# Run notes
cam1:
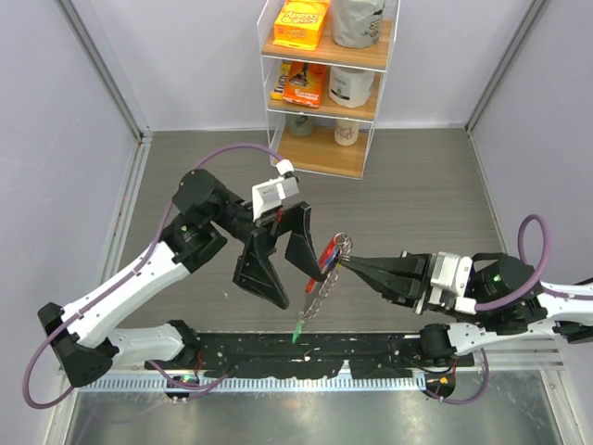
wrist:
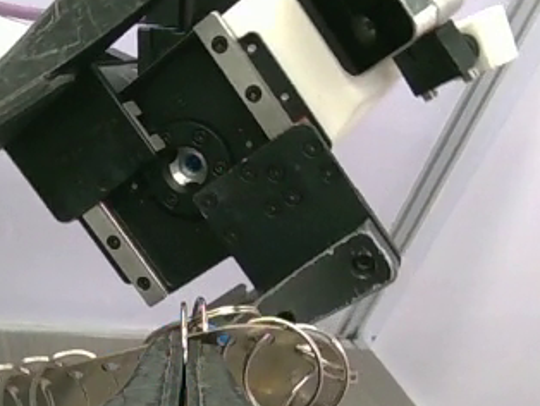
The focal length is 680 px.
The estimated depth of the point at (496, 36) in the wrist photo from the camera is 223 mm.
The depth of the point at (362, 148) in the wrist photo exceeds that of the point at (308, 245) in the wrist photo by 754 mm.
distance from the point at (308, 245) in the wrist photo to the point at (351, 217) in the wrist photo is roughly 17 mm
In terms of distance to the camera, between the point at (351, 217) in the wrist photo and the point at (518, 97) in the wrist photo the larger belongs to the point at (518, 97) in the wrist photo.
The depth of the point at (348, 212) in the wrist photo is 230 mm.
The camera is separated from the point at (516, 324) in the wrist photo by 920 mm.
